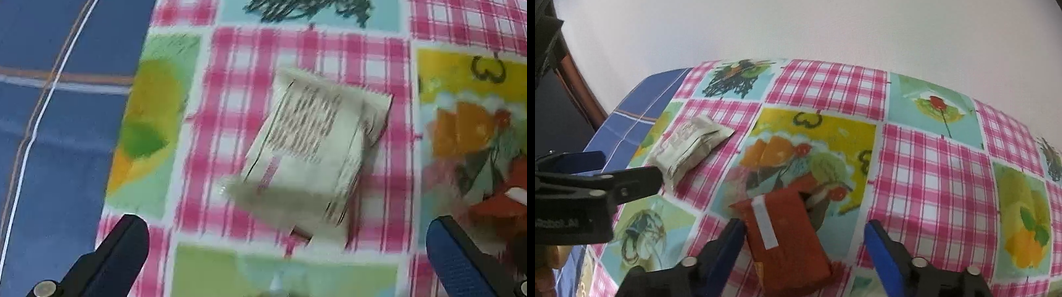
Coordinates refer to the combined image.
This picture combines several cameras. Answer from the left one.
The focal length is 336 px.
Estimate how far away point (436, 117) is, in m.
0.178
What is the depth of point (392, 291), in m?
0.147
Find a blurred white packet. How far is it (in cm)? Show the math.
Position in the image: (315, 151)
Edges: (256, 136), (362, 172)
Apparent span = √((362 − 256)² + (172 − 136)²) = 112 px
Physical span ≈ 5.3 cm
Distance = focal length × physical span / apparent span = 336 × 5.3 / 112 = 15.9 cm
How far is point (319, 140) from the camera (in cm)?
15.8
